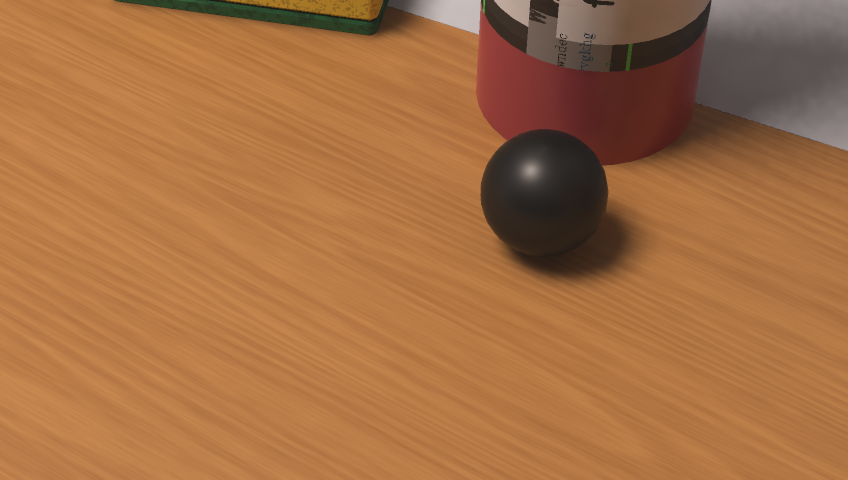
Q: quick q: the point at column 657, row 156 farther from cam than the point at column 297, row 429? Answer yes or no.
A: yes
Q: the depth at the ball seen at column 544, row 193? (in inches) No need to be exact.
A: ~22 inches
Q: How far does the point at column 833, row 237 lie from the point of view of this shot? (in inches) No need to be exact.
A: ~23 inches
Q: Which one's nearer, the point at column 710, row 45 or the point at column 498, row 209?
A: the point at column 498, row 209
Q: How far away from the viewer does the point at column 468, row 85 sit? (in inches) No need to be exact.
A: ~25 inches
